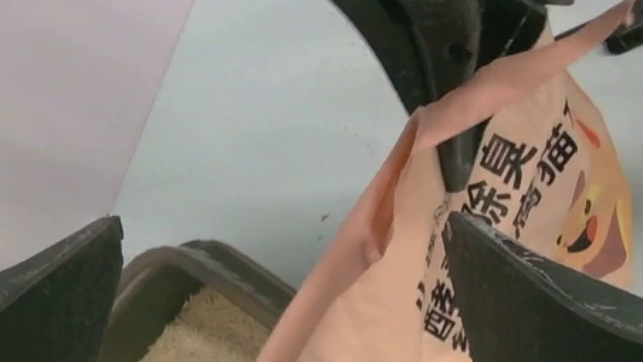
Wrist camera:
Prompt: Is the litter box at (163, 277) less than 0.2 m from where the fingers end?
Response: nope

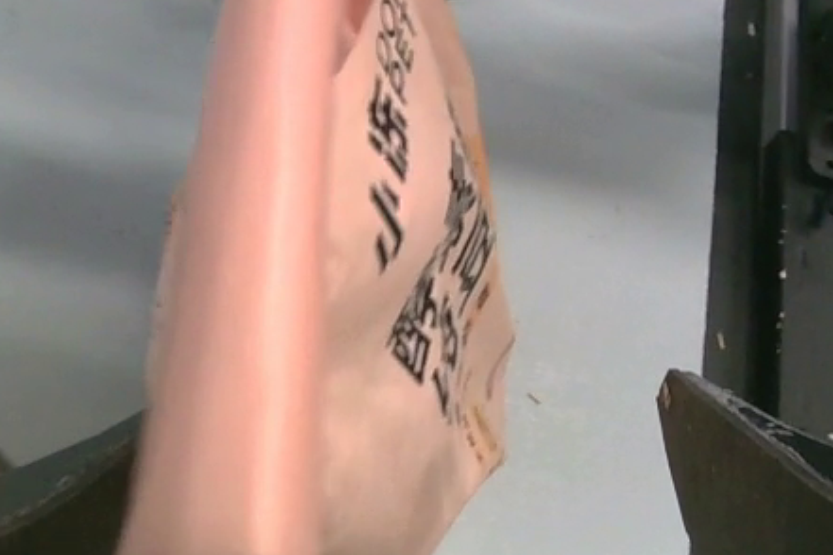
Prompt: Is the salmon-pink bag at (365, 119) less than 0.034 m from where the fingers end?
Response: nope

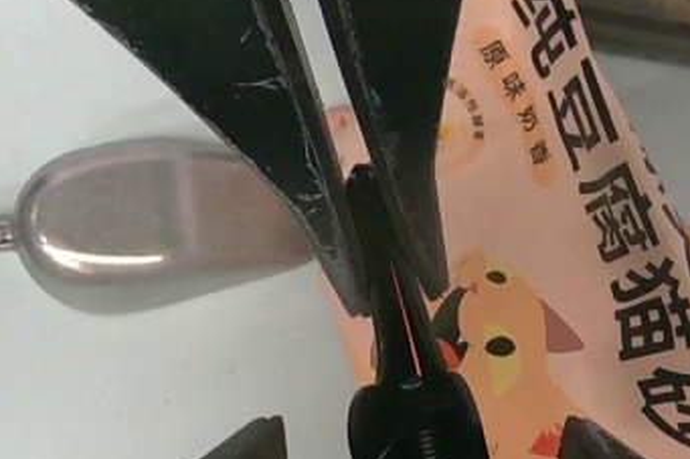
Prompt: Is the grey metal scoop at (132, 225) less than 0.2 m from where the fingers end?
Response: nope

